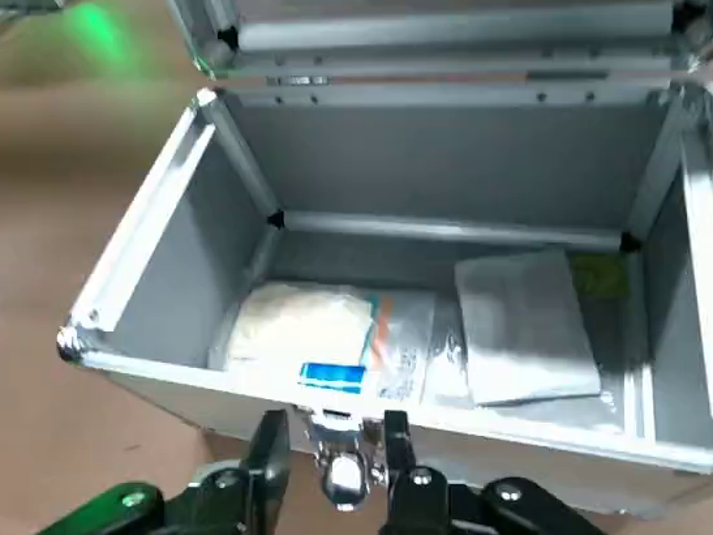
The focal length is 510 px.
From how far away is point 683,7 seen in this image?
0.211 m

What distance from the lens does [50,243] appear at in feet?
1.374

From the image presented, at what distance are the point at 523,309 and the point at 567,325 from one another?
2.5 cm

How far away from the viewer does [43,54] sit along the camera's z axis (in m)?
0.588

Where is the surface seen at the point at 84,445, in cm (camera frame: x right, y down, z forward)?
(-16.9, 11.1, 31.7)

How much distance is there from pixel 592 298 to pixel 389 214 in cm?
13.4

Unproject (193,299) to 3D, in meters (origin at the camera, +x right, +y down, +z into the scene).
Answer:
(-0.088, 0.017, 0.275)

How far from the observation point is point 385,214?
33.4 cm

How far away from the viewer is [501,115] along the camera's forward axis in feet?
0.797

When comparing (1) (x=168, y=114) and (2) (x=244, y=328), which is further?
(1) (x=168, y=114)

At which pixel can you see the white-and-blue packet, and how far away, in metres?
[301,333], 0.304 metres

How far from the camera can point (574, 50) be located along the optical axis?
0.222 m

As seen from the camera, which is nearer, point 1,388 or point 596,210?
point 596,210

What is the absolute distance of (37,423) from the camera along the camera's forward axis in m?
0.333

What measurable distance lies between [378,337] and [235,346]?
87 mm

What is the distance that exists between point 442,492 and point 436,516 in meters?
0.012

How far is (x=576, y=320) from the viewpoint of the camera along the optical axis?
27.8cm

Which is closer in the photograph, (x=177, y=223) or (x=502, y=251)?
(x=177, y=223)
